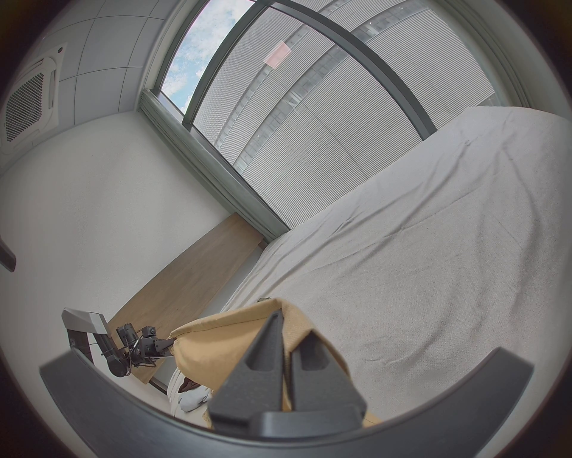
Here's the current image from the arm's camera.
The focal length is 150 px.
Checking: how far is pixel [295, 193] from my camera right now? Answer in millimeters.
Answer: 1304 millimetres
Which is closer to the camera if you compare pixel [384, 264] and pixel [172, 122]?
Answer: Pixel [384, 264]
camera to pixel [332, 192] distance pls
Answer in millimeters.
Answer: 1169 millimetres
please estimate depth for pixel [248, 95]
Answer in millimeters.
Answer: 995 millimetres
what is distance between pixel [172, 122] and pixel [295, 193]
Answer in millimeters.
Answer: 1448 millimetres
